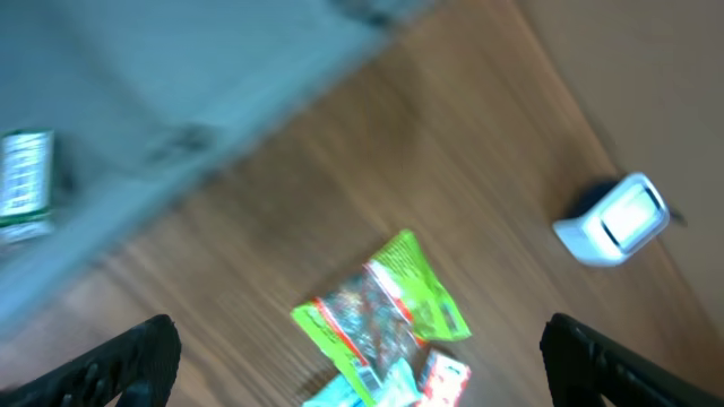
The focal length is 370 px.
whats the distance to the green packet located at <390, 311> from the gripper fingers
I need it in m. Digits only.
0.340
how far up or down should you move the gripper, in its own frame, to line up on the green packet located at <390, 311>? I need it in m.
down 0.223
